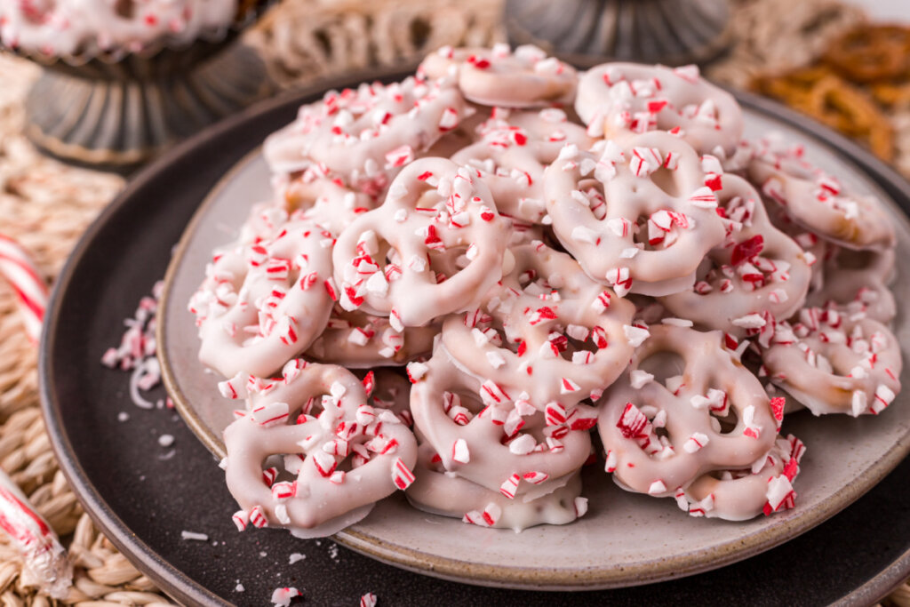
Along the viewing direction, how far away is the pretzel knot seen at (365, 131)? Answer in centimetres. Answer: 33.8 cm
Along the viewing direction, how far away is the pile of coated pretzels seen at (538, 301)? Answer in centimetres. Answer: 30.8 cm
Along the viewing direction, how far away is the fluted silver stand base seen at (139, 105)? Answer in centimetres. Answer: 48.5 cm
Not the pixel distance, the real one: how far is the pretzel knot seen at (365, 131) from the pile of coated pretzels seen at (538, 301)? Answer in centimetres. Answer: 6.7 cm
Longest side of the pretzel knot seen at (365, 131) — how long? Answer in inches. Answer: 2.1 in
